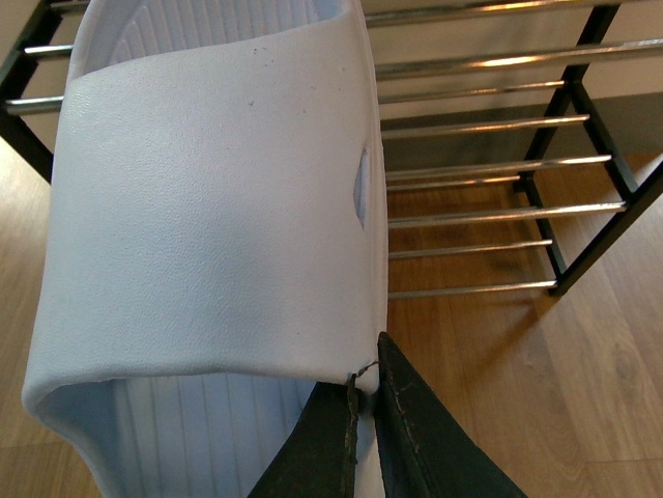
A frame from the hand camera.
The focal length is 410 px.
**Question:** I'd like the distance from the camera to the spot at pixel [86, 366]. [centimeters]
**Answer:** 7.1 centimeters

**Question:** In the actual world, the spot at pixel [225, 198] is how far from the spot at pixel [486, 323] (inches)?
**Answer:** 19.8 inches

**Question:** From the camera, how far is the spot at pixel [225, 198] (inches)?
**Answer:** 3.1 inches

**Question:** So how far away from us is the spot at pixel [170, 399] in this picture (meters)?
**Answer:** 0.124 meters

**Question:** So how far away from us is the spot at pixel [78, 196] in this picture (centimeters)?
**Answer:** 8.5 centimeters

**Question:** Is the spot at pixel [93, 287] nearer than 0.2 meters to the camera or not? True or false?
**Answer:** true

